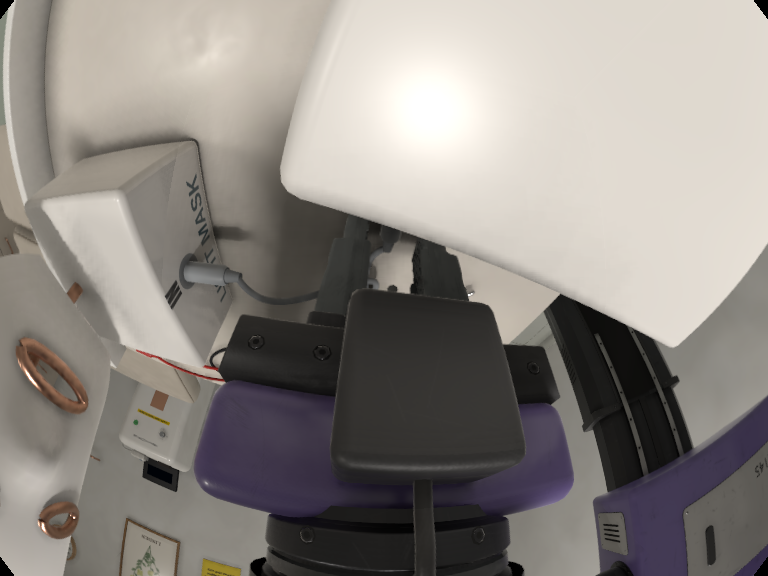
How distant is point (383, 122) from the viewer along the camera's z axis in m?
0.03

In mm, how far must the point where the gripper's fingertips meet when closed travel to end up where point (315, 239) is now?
53

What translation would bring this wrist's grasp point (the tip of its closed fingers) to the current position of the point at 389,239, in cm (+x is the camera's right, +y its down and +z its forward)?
(-0.1, 0.1, 0.6)

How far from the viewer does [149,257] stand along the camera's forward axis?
0.10m

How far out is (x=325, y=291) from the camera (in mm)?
97

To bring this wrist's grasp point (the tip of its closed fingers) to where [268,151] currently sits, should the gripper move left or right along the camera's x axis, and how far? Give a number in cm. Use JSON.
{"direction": "left", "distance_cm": 6.8}

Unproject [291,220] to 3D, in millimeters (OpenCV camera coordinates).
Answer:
(-58, -42, 167)

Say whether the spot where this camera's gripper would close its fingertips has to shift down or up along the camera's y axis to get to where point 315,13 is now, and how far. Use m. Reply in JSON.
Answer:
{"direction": "up", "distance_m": 0.098}

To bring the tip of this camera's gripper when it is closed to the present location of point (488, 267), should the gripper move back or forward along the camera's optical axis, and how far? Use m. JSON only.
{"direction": "forward", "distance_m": 0.034}

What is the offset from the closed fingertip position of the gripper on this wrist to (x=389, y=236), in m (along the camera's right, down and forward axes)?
(-0.001, 0.000, 0.004)

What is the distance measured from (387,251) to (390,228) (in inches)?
0.74

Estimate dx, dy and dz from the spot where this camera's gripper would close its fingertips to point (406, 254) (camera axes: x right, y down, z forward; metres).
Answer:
(0.010, 0.007, 0.028)

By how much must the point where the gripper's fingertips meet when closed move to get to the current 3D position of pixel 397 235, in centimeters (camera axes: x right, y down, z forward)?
(0.3, -0.1, 0.5)

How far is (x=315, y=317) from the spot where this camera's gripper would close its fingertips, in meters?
0.08

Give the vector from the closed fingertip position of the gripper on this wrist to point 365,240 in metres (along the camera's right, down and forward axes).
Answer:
(-0.013, 0.008, -0.031)

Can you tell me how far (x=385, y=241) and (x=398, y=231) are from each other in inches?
0.41

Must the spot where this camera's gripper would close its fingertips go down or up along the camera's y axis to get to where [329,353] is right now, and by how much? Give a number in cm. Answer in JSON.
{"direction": "down", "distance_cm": 4.5}

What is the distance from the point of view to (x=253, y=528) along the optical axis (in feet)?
4.39

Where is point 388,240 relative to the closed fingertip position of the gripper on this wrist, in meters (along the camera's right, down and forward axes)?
(-0.002, 0.002, 0.006)

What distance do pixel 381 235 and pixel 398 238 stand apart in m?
0.01
